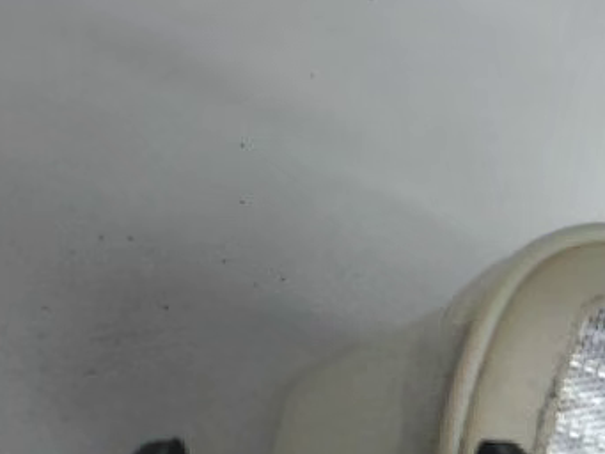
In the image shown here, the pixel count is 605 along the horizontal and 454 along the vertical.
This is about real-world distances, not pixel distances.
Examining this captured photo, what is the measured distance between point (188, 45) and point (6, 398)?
0.423 feet

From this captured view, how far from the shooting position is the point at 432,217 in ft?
0.998

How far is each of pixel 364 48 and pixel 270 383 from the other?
0.406 ft

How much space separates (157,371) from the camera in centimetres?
27.0

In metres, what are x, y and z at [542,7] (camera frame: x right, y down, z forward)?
(0.091, -0.083, 0.335)

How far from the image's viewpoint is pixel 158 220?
28.2 cm

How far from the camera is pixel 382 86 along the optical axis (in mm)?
312

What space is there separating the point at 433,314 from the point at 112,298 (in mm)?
106

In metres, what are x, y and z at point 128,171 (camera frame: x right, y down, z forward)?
(-0.056, -0.018, 0.284)

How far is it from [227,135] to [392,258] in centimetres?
7.0

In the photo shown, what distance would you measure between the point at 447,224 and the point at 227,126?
0.273 feet

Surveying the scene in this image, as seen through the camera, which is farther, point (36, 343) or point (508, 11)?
point (508, 11)

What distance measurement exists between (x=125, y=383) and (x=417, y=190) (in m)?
0.119

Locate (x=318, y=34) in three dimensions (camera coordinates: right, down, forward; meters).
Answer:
(0.006, -0.068, 0.311)

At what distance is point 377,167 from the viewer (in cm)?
30.4

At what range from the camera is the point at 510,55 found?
0.327 m

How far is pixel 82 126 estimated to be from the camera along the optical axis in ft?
0.930

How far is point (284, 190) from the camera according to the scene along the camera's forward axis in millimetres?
294

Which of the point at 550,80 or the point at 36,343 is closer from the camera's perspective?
the point at 36,343

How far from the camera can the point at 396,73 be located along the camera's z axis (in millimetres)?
314
